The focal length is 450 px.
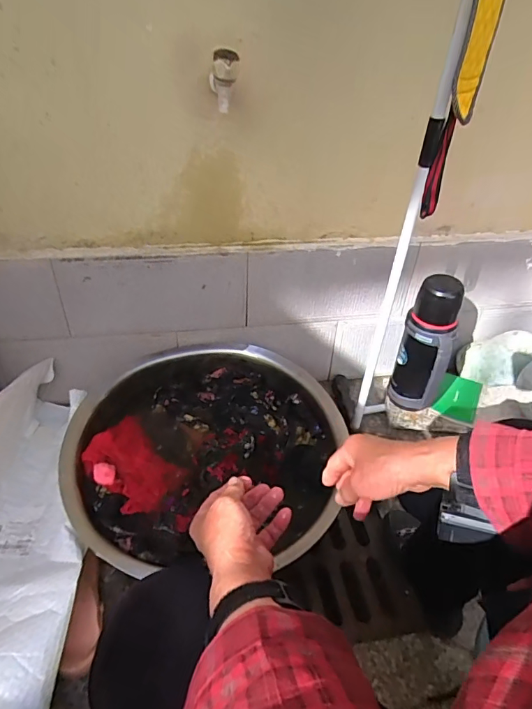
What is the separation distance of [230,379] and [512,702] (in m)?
0.95

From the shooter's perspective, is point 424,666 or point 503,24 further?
point 424,666

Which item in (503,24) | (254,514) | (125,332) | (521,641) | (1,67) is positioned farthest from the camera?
(125,332)

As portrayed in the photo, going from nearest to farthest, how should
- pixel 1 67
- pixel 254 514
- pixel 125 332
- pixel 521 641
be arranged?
pixel 521 641 < pixel 254 514 < pixel 1 67 < pixel 125 332

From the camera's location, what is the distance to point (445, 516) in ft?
1.37

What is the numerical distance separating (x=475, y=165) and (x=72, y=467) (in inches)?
43.22

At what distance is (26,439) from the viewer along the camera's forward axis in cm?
102.3

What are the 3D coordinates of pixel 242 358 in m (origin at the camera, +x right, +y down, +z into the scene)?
(-0.057, 0.009, 1.092)

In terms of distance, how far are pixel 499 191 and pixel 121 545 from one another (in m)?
1.23

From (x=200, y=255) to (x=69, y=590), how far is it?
0.65 m

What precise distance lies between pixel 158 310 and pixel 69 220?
0.26m

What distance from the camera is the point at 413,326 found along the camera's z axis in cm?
100.1

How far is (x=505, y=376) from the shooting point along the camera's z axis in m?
1.20

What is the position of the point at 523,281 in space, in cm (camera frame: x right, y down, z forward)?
(70.4, -19.9, 122.7)

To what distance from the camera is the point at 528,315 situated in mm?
1308

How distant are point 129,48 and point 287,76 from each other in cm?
25.4

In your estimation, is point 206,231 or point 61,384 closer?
point 206,231

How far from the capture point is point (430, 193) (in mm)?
625

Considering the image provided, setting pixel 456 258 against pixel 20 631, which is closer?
pixel 20 631

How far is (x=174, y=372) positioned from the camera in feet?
3.52

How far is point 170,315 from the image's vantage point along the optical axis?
103.6 centimetres

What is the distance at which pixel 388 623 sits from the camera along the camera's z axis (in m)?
0.80

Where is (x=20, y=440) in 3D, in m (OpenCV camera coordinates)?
(-0.564, 0.198, 1.033)
